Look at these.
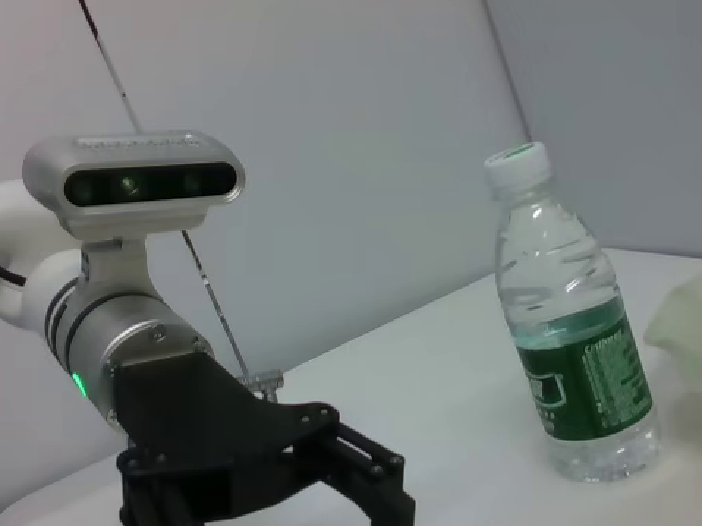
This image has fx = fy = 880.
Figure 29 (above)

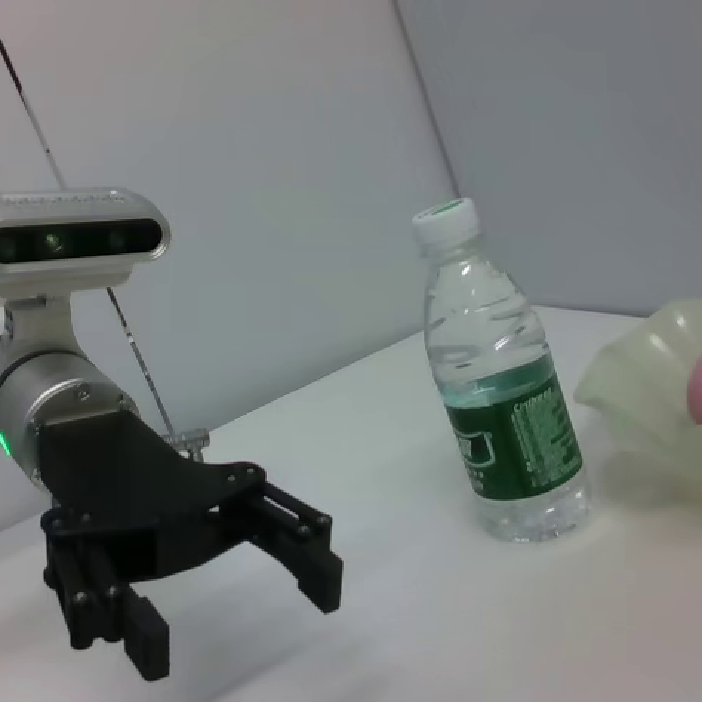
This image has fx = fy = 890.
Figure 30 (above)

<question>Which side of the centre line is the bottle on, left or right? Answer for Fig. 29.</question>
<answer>Right</answer>
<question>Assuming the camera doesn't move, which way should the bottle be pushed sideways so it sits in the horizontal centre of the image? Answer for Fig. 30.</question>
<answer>Left</answer>
